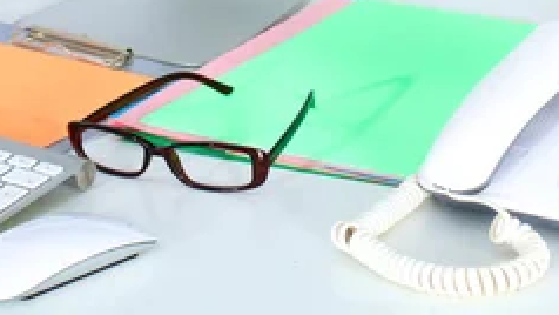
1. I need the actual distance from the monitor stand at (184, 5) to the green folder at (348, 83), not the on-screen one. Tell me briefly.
Just about 0.19 m.
